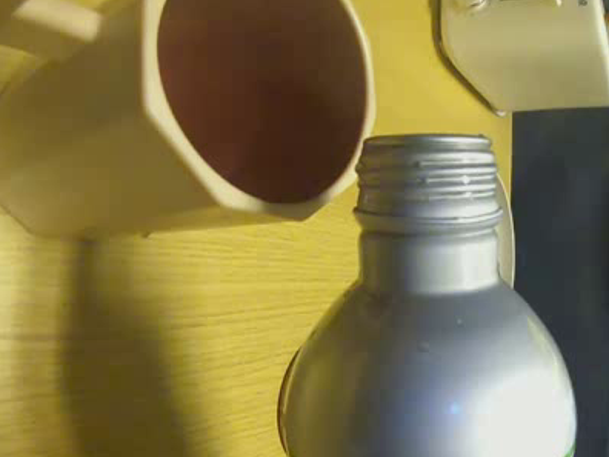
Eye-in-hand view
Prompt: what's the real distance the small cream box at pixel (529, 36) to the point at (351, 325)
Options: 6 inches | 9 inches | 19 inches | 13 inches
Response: 19 inches

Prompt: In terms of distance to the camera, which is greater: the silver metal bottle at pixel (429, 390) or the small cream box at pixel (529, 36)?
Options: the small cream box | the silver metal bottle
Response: the small cream box

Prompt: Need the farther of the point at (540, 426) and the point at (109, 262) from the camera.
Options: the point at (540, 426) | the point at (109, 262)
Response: the point at (109, 262)

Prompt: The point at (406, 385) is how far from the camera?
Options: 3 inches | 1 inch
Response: 3 inches

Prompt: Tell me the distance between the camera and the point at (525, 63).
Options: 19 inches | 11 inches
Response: 19 inches

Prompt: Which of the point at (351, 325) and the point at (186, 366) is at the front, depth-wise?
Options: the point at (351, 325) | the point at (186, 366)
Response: the point at (351, 325)

